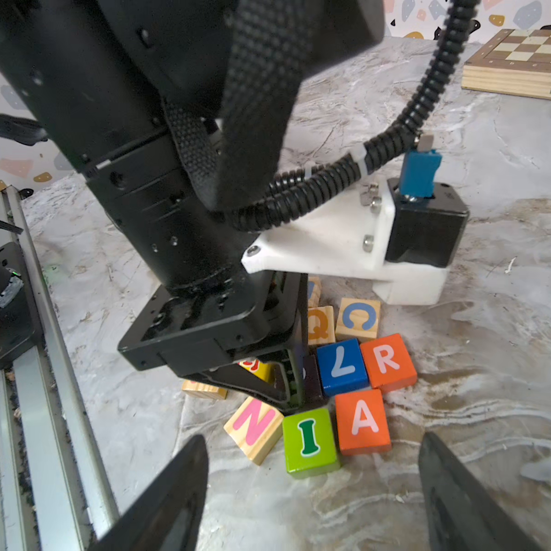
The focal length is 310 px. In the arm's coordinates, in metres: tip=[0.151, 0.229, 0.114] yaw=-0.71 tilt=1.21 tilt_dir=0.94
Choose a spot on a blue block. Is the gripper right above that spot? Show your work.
Blue block: pixel (340, 358)
Spot straight below the gripper: (352, 505)
Error right in the image ~ -0.002 m
Error up in the image ~ 0.074 m
Image right, in the arm's axes = (cos(yaw), sin(yaw)) = (cos(-0.71), sin(-0.71)) = (0.758, -0.652)
Image up, in the arm's axes = (-sin(yaw), cos(yaw)) = (0.652, 0.758)
Move = error right * image right + error up * image up = -0.002 * (0.758, -0.652) + 0.074 * (0.652, 0.758) = (0.047, 0.057) m
Target = tip + move = (0.151, 0.229) + (0.047, 0.057) = (0.198, 0.286) m
Distance to move = sqrt(0.047**2 + 0.057**2) = 0.074 m
Lined up (within 0.02 m)? 0.074 >= 0.02, so no
